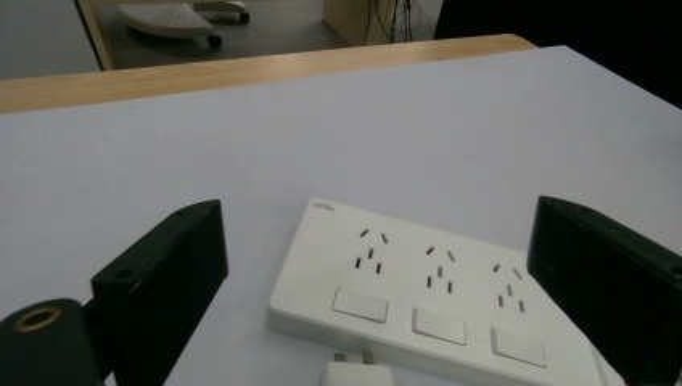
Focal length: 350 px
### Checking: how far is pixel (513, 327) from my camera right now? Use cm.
19.6 centimeters

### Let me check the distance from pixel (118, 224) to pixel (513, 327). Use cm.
25.5 centimeters

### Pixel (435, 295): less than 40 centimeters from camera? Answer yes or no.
yes

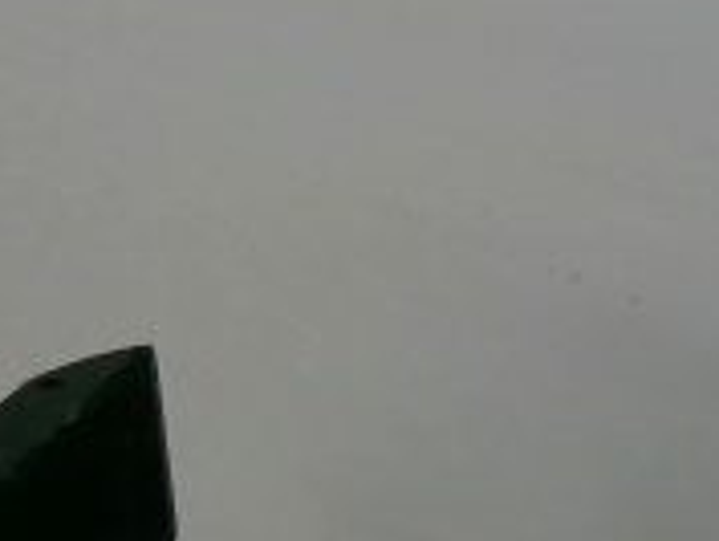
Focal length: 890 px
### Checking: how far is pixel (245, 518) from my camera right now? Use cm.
16.2 centimeters

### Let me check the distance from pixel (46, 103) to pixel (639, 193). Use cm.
17.0 centimeters

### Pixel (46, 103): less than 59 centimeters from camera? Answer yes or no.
yes

